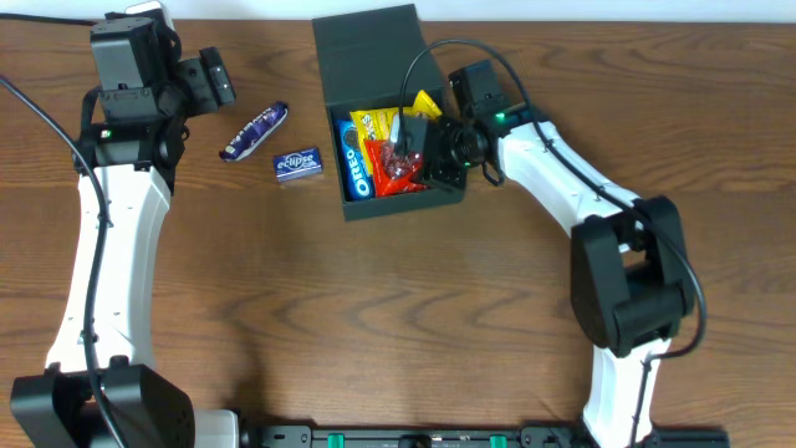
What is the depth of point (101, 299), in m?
0.430
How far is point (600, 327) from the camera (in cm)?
51.8
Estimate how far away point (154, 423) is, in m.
0.412
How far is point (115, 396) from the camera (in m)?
0.394
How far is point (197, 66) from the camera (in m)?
0.646
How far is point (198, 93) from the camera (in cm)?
66.4
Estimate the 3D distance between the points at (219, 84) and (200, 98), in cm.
3.0
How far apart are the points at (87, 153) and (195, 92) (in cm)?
19.3
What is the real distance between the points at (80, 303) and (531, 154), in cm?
44.1
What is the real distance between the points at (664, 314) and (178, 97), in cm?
53.3
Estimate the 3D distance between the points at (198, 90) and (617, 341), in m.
0.526
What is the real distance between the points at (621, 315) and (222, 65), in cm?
51.8
